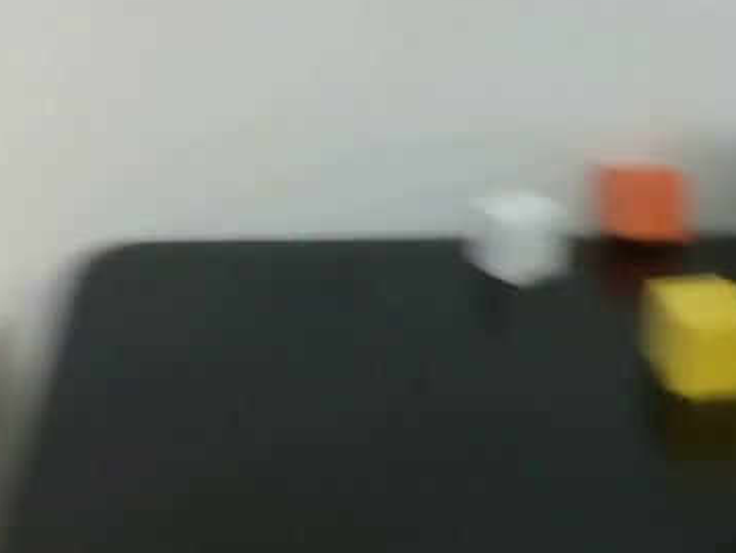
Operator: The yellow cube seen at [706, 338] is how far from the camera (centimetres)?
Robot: 53.7
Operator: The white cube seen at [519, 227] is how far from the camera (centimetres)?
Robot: 61.9
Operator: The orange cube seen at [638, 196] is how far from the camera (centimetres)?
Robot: 67.0
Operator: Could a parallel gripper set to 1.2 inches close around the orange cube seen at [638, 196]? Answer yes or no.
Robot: No.
